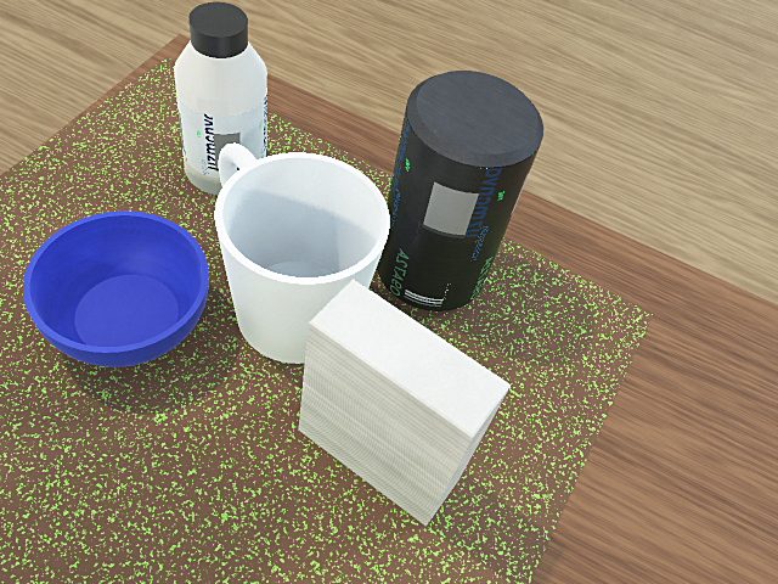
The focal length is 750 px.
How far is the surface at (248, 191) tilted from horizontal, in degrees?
85 degrees
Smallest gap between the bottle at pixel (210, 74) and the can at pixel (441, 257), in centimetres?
8.8cm
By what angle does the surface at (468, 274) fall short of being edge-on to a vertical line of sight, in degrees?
0 degrees
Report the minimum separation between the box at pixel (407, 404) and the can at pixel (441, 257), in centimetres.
6.8cm
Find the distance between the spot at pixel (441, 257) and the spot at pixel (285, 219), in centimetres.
8.7cm
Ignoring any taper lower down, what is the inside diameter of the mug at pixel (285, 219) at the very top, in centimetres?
7.4cm
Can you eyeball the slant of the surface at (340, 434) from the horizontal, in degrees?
90 degrees
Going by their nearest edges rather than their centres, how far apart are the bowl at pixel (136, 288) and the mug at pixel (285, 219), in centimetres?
0.9cm
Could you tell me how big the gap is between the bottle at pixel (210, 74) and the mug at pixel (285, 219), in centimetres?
1.6cm
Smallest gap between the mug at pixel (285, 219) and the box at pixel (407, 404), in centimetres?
1.2cm
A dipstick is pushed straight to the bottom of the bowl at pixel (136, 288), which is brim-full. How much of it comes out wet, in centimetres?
3.2cm
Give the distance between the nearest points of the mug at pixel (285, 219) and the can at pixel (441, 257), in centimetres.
1.2cm
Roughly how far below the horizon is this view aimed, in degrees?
53 degrees
